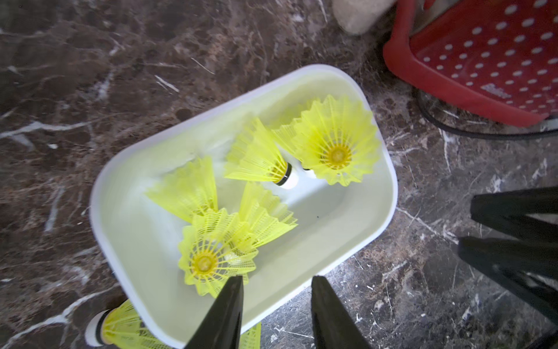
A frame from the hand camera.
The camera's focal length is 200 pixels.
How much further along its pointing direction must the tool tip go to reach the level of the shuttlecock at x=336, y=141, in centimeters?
11.0 cm
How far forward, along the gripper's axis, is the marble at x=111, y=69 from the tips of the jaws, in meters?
0.158 m
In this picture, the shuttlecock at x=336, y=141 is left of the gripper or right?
right
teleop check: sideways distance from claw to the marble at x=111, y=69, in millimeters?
left: 167 mm
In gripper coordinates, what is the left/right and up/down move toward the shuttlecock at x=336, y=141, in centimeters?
right: 5.5 cm; up: 3.3 cm
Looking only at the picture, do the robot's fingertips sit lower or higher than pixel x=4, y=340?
higher
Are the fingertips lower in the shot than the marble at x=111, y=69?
yes
